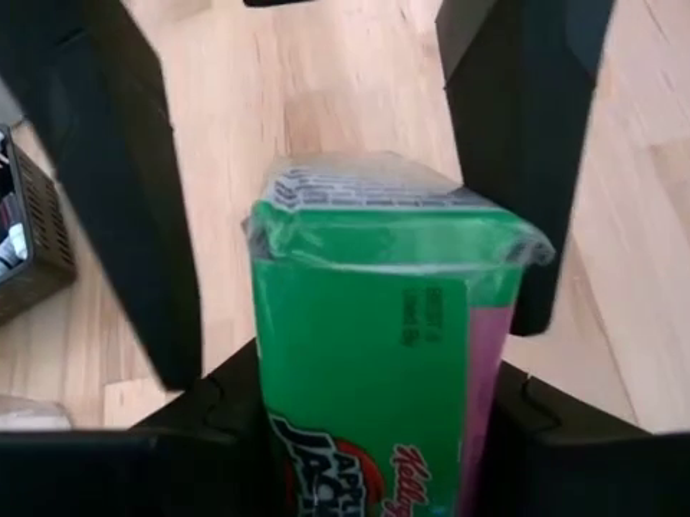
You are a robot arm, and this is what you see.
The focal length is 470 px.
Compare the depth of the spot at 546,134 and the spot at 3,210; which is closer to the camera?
The spot at 546,134

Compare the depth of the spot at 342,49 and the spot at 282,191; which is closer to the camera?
The spot at 282,191

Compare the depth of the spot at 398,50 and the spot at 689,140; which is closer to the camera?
The spot at 689,140

